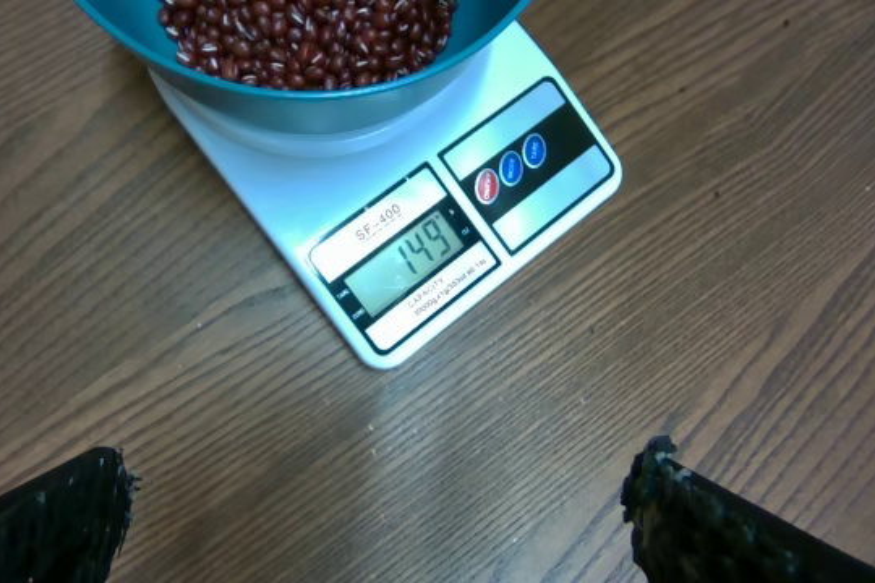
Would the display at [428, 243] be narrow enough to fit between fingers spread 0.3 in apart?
no
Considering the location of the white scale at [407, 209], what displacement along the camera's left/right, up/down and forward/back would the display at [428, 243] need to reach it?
0.4 in left, 0.6 in up and 0.0 in back
